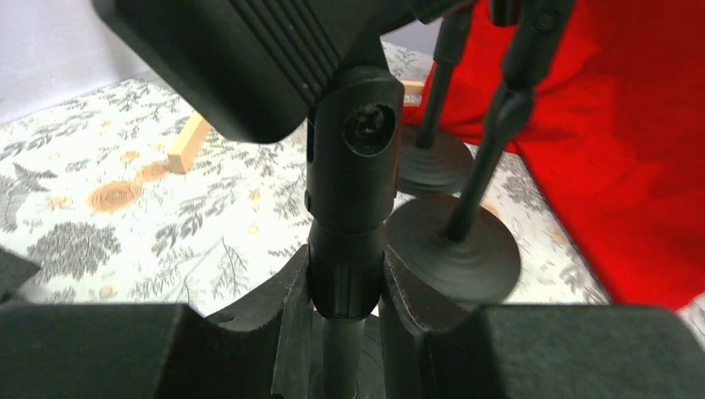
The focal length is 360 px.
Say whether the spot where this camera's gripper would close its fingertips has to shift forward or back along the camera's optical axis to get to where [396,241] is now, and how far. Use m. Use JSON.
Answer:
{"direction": "forward", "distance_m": 0.128}

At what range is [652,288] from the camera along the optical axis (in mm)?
276

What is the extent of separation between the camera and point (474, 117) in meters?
0.399

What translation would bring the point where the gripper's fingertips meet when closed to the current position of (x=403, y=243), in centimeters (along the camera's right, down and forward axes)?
(4.0, 1.2, 12.6)

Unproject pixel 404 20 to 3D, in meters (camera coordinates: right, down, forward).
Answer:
(0.027, -0.097, 0.188)

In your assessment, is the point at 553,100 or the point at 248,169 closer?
the point at 248,169

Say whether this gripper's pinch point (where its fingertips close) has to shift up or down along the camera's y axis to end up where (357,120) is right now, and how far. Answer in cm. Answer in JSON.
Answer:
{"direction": "up", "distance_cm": 3.9}

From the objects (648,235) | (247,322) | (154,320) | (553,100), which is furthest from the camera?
(553,100)

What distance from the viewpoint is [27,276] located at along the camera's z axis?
0.211m

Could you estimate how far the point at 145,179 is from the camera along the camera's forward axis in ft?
1.063

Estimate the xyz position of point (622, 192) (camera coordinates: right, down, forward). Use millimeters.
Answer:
(272, -11, 359)

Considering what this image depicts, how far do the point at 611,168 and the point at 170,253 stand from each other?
438 millimetres

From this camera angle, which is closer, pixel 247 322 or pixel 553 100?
pixel 247 322

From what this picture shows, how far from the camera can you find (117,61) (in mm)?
464

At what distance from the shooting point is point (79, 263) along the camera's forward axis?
0.255 m

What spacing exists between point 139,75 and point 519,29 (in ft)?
1.654

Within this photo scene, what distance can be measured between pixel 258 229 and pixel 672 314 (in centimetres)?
28.2

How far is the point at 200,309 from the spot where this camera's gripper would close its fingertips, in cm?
14.4

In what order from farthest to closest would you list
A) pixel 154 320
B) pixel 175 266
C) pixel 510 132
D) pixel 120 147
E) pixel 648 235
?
1. pixel 120 147
2. pixel 648 235
3. pixel 175 266
4. pixel 510 132
5. pixel 154 320

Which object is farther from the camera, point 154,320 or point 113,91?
point 113,91

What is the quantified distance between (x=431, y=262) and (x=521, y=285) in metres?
0.077

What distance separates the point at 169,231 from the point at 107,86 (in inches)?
11.75

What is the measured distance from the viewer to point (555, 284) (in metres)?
0.279

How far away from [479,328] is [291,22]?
0.062m

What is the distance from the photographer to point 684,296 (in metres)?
0.277

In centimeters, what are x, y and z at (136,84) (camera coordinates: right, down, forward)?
(-27.6, -15.1, 44.9)

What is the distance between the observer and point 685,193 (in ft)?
1.116
